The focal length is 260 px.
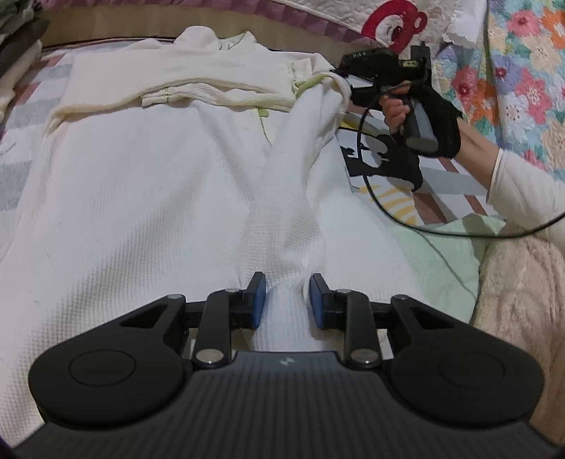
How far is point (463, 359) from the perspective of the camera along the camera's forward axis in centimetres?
5.4

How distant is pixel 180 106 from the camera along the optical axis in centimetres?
28.4

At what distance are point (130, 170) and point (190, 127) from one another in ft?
0.292

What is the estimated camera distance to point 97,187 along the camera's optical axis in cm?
18.4

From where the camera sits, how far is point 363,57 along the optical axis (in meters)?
0.321

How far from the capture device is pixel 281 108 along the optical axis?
336 millimetres

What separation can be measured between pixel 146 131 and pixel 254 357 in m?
0.266

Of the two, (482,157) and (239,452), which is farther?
(482,157)

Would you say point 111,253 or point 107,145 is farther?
point 107,145

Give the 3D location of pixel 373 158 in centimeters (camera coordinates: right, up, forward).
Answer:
(13.6, 10.7, 38.2)

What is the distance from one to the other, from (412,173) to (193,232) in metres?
0.366

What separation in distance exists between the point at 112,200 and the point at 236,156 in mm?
124

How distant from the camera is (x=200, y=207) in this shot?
206 mm

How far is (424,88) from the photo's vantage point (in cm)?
30.3

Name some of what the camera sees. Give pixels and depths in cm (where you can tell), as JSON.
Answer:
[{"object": "black cable", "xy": [419, 229]}, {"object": "green cloth", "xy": [448, 247]}, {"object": "white waffle-knit garment", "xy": [134, 198], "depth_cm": 18.8}, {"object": "fuzzy beige blanket", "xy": [522, 304]}]

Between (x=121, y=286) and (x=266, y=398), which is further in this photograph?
(x=121, y=286)

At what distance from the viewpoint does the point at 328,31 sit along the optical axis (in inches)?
20.63

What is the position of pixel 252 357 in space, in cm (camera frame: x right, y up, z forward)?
(-0.9, -3.5, 6.5)
